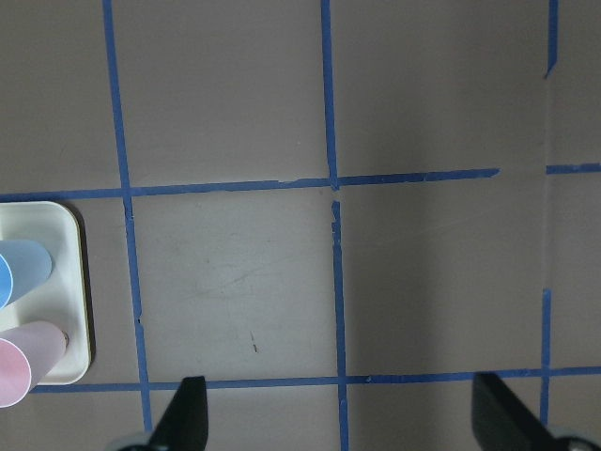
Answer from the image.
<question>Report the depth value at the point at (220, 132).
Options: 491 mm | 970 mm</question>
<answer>491 mm</answer>
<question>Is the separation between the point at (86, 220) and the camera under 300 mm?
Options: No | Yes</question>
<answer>No</answer>
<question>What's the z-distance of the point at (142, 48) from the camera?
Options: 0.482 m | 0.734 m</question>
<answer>0.482 m</answer>
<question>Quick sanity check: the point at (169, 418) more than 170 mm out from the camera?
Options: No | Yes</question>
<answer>No</answer>
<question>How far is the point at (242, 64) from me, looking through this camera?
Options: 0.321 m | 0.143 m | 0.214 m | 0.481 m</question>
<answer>0.481 m</answer>
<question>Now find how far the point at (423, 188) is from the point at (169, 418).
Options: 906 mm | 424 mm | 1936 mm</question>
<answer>424 mm</answer>
